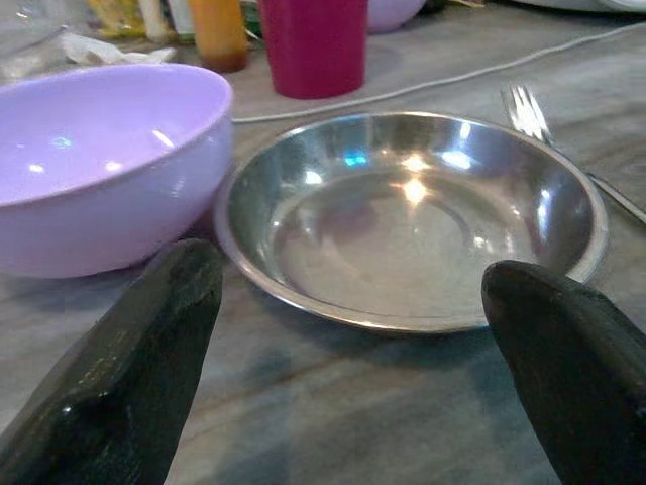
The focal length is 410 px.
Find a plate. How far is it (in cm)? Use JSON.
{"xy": [415, 222], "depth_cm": 20.3}
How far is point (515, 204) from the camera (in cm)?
19.6
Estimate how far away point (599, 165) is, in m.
0.237
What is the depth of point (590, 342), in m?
0.064
